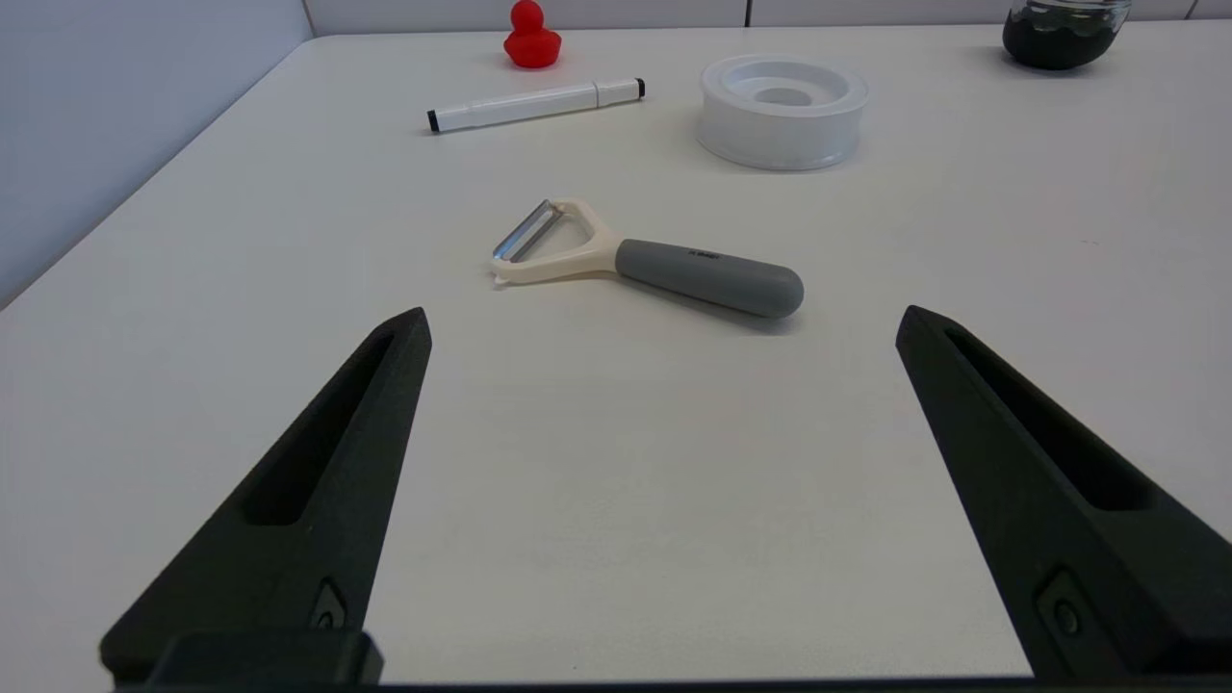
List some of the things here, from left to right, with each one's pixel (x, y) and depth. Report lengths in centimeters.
- red figurine: [529, 45], 49.1 cm
- white marker: [590, 95], 44.5 cm
- gray vegetable peeler: [742, 284], 26.6 cm
- white round container: [777, 112], 35.2 cm

